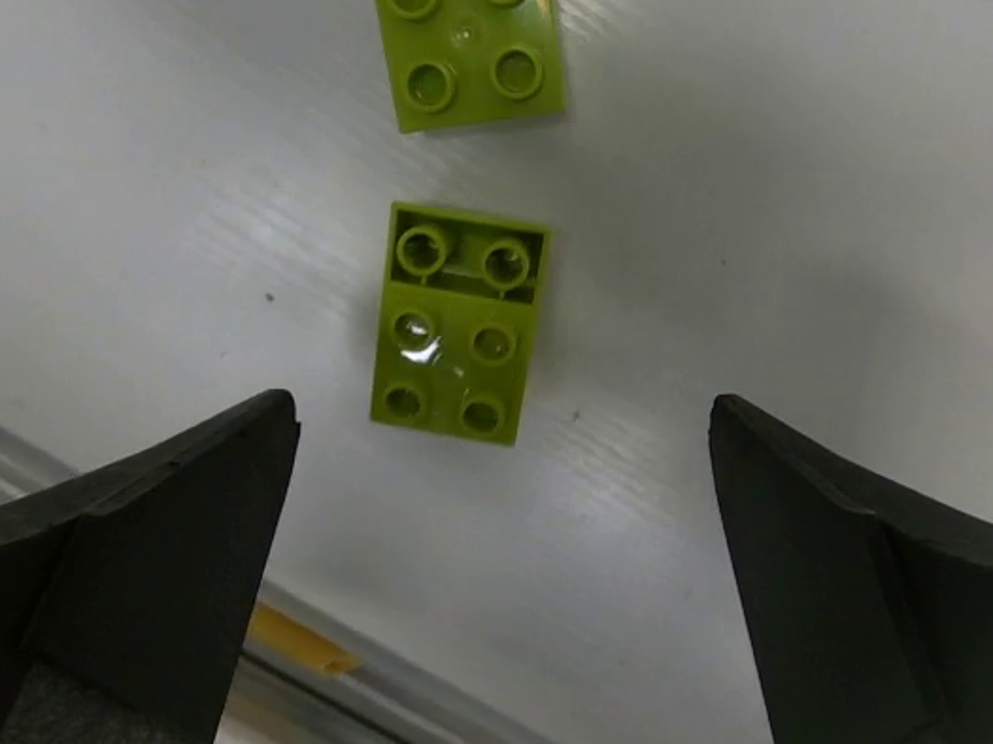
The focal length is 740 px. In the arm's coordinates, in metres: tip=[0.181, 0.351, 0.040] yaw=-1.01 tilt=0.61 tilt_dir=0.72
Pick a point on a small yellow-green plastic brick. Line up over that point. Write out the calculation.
Small yellow-green plastic brick: pixel (467, 19)
Where the gripper would land: (500, 406)
Gap right in the picture ≈ -0.005 m
Gap up in the picture ≈ 0.074 m
Picture right, in the arm's axes = (cos(yaw), sin(yaw)) = (cos(-1.01), sin(-1.01)) = (0.532, -0.847)
Picture up, in the arm's axes = (-sin(yaw), cos(yaw)) = (0.847, 0.532)
Move = gap right · picture right + gap up · picture up = -0.005 · (0.532, -0.847) + 0.074 · (0.847, 0.532) = (0.060, 0.044) m
Target = tip + move = (0.181, 0.351) + (0.060, 0.044) = (0.241, 0.395) m
Length of the move = √(0.060² + 0.044²) = 0.074 m
Lined up already (within 0.02 m)? 0.074 ≥ 0.02, so no
